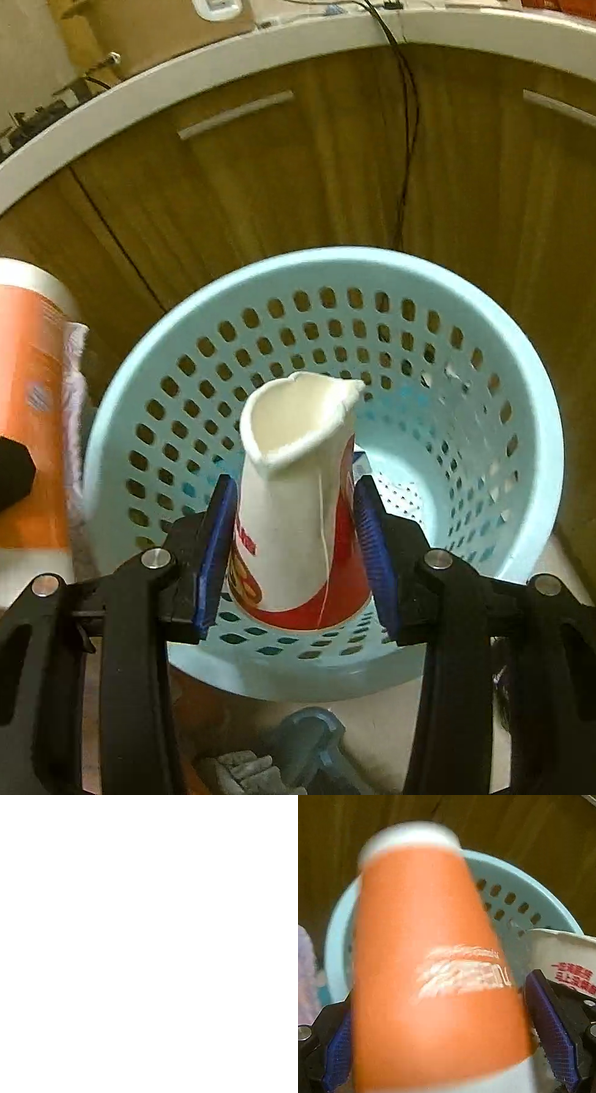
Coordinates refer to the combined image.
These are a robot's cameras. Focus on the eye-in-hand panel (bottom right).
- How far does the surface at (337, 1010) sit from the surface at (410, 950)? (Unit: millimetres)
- 36 millimetres
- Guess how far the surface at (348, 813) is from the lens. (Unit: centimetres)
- 44.3 centimetres
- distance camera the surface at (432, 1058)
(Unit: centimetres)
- 8.0 centimetres
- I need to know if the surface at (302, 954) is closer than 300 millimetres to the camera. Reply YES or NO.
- YES
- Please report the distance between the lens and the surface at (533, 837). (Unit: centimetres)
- 51.2 centimetres
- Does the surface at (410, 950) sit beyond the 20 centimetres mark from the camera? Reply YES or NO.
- NO
